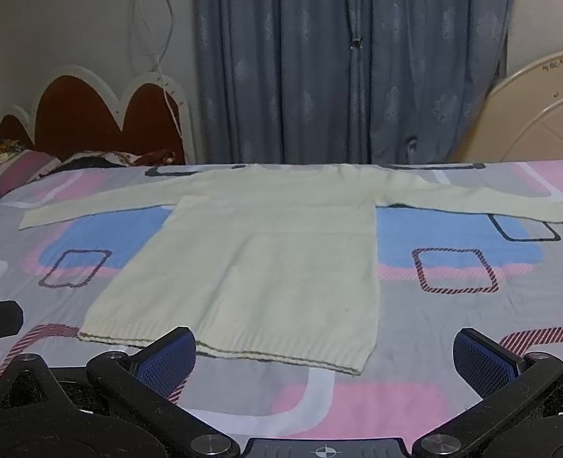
Question: hey which is further back, the surface at (283, 314) or the surface at (153, 227)
Answer: the surface at (153, 227)

Question: How far does the camera sit from the surface at (546, 188)? (Unit: cm)
Answer: about 75 centimetres

Question: The surface at (54, 113) and the surface at (396, 155): which one is nearer to the camera?
Answer: the surface at (396, 155)

Question: I'd like the distance from the camera to the surface at (257, 60). (Unit: cm)
Answer: about 160 centimetres

